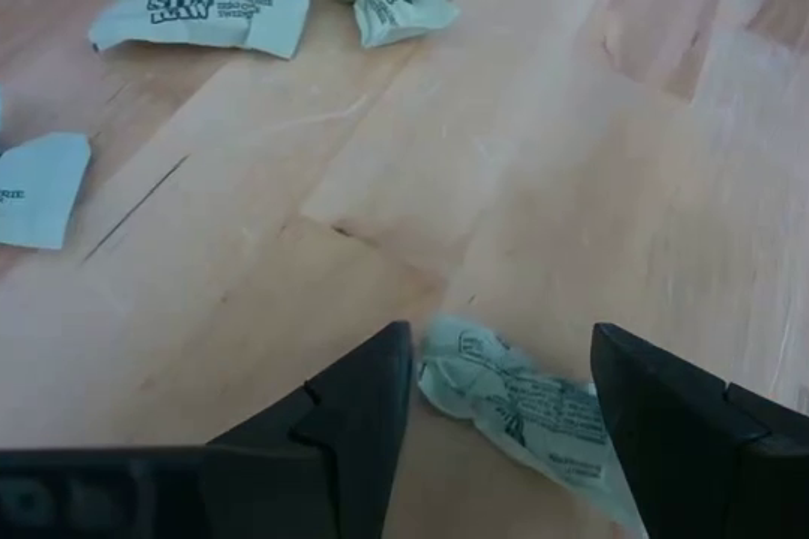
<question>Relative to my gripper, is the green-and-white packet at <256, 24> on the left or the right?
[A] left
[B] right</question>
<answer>A</answer>
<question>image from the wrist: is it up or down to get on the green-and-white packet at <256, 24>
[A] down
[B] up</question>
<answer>B</answer>
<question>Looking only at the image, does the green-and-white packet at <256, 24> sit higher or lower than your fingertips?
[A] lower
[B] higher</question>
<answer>B</answer>
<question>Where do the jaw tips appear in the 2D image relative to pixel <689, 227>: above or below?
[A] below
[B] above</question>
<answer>A</answer>
